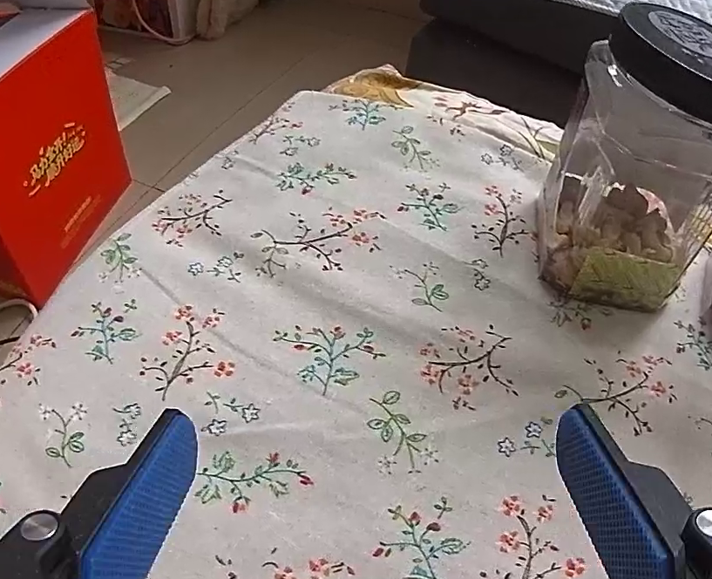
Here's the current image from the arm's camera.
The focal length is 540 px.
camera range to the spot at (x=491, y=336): 288 millimeters
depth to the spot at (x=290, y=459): 242 millimeters
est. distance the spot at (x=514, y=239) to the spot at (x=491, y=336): 79 millimeters
